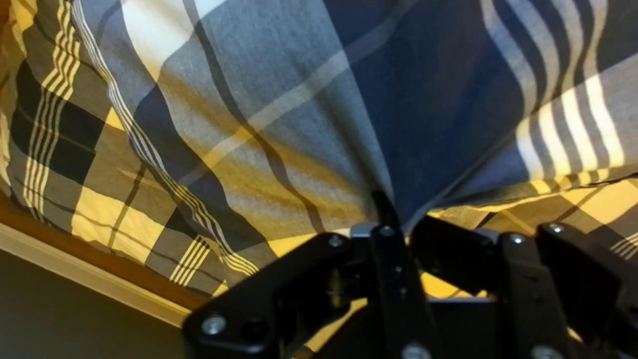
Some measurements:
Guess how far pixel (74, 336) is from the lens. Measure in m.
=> 1.583 meters
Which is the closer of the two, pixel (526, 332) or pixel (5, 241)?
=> pixel (526, 332)
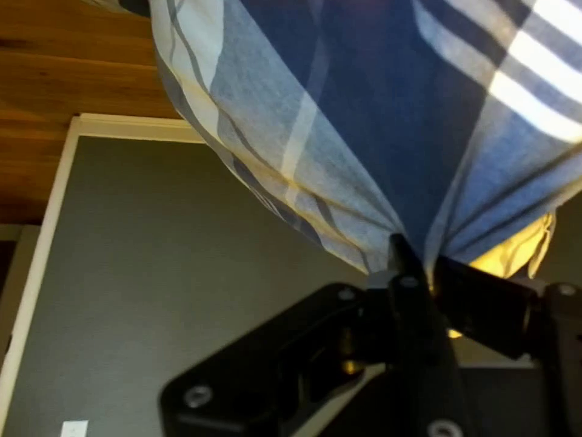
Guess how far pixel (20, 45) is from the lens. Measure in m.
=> 1.630 meters
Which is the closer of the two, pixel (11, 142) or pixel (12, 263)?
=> pixel (11, 142)
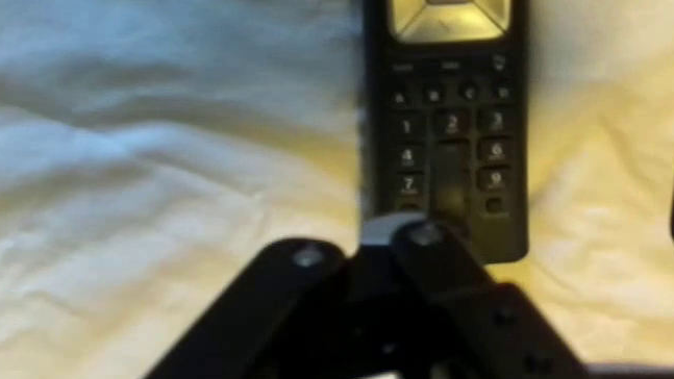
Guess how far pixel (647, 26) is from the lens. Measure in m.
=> 0.219 meters
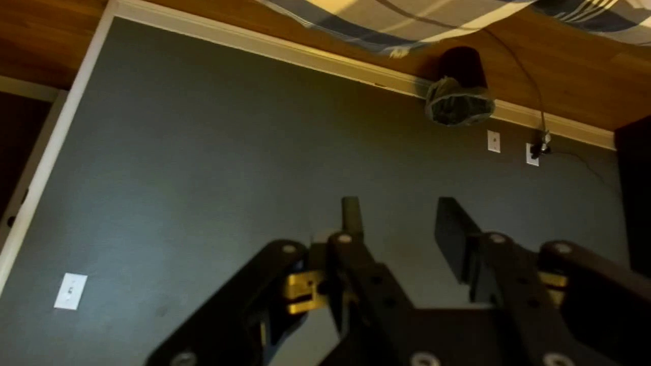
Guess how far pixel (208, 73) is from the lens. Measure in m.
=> 1.635 meters
